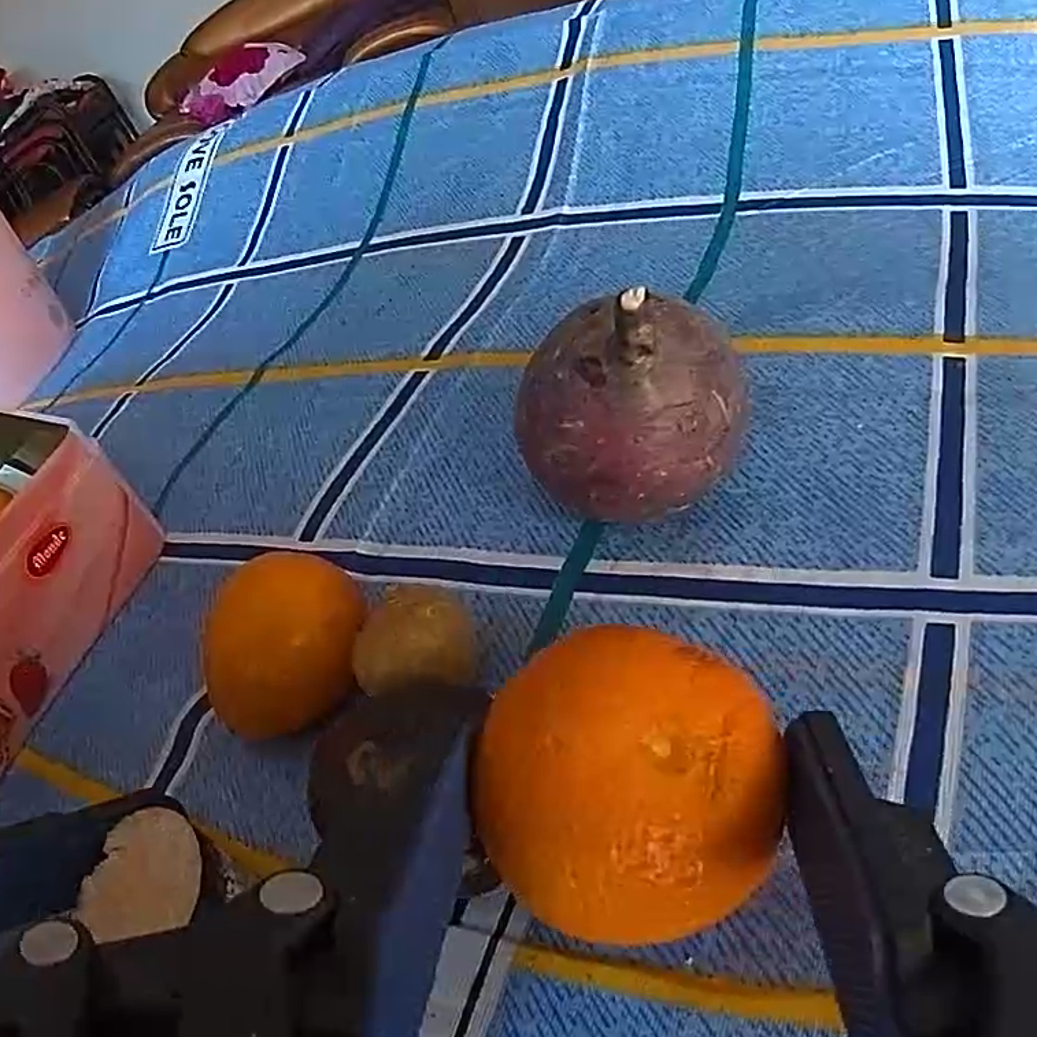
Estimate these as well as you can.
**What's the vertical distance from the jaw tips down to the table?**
1.6 cm

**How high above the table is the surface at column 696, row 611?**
0.0 cm

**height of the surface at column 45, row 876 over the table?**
3.4 cm

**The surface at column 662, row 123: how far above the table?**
2.2 cm

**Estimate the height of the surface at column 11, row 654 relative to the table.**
2.0 cm

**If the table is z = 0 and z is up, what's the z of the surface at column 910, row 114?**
1.9 cm

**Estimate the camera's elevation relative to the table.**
13.1 cm

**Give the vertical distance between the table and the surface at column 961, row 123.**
1.7 cm

